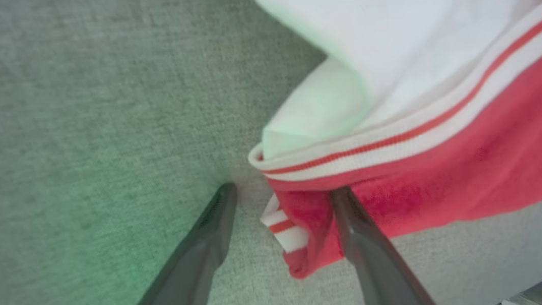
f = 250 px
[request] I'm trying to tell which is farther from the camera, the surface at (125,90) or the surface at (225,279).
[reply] the surface at (225,279)
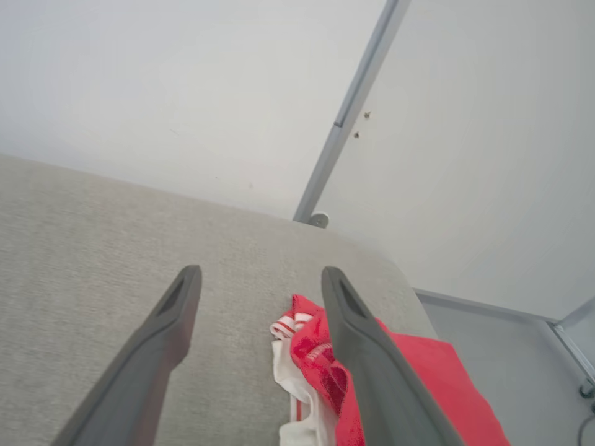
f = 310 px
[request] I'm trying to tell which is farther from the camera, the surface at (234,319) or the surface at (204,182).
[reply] the surface at (204,182)
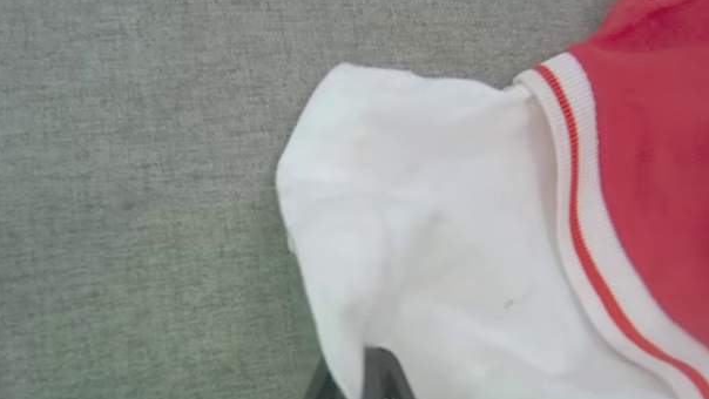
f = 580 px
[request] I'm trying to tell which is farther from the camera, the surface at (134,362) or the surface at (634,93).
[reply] the surface at (634,93)
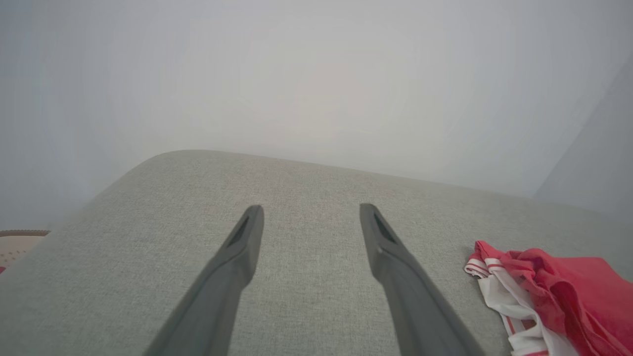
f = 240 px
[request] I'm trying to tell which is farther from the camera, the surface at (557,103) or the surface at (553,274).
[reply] the surface at (557,103)
